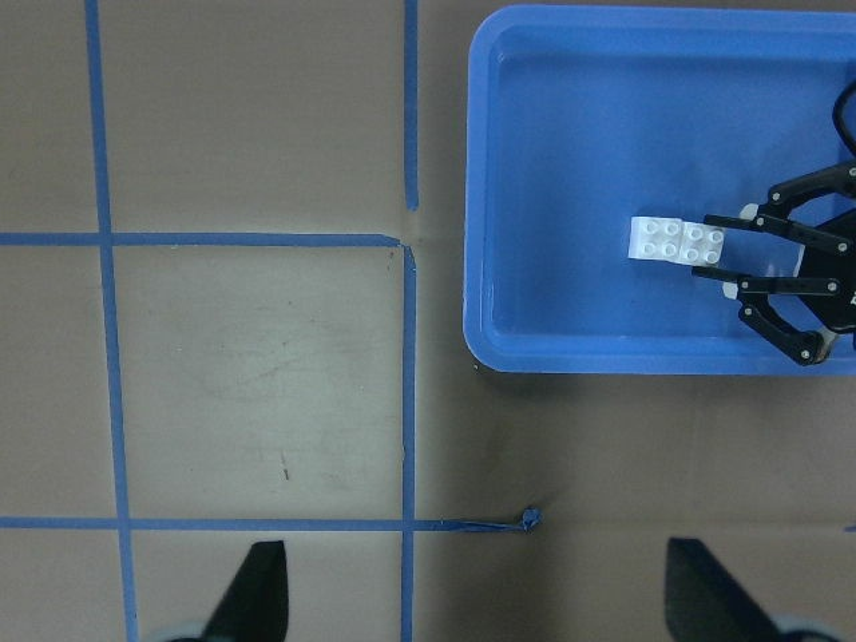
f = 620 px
Input: Estimate the vertical offset, in the tool frame, from the end-effector axis to the blue tray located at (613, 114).
A: up: 18.4 cm B: down: 18.4 cm
Output: A
Input: What's the camera's distance to the blue tray?
A: 26.2 cm B: 47.7 cm C: 86.9 cm D: 158.3 cm
Output: B
Input: Tell me the sideways offset of the blue tray relative to the end effector.
A: left: 12.7 cm B: right: 12.7 cm
Output: B
